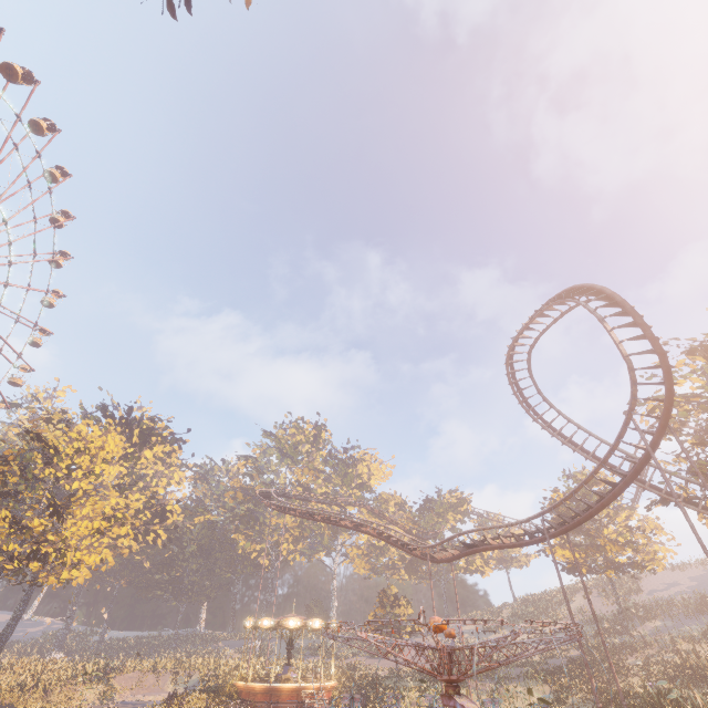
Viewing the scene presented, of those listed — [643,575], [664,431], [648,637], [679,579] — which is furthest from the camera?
[643,575]

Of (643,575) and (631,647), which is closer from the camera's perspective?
(631,647)

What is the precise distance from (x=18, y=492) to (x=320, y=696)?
96.7 ft

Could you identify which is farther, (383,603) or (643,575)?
(643,575)

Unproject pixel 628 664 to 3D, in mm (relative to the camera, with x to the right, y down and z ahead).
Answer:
(22144, 24996, 28516)

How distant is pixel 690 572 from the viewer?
5428cm

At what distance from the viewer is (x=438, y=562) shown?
91.6ft

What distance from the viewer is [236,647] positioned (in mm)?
57688

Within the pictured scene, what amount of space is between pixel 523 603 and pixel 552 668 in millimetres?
33390

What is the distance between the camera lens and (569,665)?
3152 cm

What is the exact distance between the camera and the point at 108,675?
33.4 meters

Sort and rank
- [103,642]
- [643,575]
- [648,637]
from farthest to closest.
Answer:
[103,642] > [643,575] > [648,637]

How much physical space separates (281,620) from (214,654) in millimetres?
39579

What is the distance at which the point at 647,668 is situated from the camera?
90.0 feet

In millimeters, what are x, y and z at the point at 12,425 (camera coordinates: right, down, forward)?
(-72184, 15092, 74875)

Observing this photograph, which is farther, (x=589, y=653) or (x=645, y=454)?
(x=589, y=653)

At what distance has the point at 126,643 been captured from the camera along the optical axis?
62250 mm

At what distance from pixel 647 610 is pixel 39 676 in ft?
204

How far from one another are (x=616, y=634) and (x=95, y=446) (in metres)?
56.4

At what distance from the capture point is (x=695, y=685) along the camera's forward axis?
23.5m

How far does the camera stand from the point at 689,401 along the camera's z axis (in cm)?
2427

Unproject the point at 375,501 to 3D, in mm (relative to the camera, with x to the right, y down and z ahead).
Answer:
(4448, 30455, 73000)

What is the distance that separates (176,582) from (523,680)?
5257 centimetres
